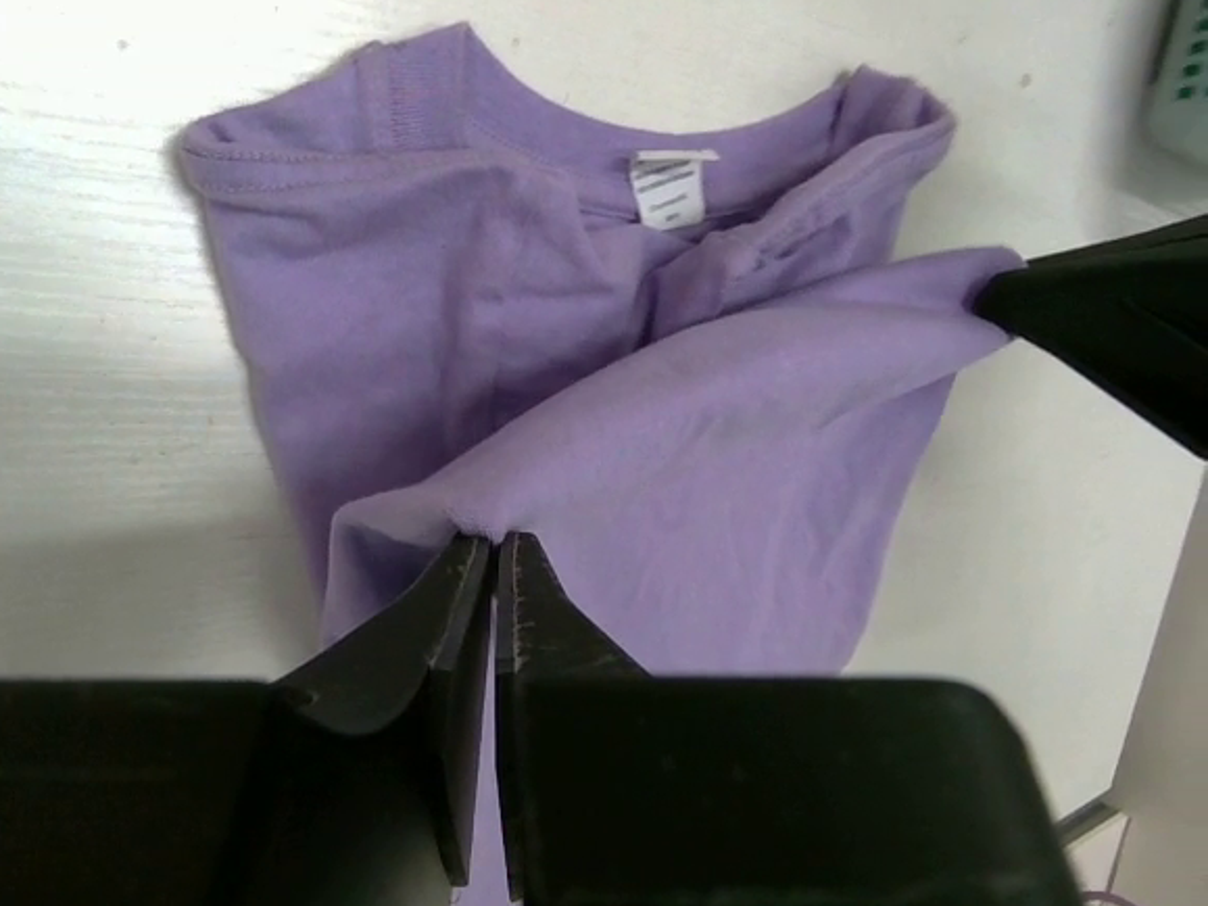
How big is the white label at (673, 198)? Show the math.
Actual size ≈ 2.3 cm
Opposite edges: (673, 151), (673, 228)
Apparent size = 228 − 151 = 77 px
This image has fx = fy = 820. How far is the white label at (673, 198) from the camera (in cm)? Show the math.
Depth = focal length × actual size ÷ apparent size = 820 × 2.3 ÷ 77 = 24.5 cm
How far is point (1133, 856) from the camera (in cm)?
70.7
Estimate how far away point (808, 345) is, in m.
0.221
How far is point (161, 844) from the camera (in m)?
0.030
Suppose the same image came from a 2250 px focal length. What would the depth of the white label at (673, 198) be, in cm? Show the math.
Depth = focal length × actual size ÷ apparent size = 2250 × 2.3 ÷ 77 = 67.2 cm
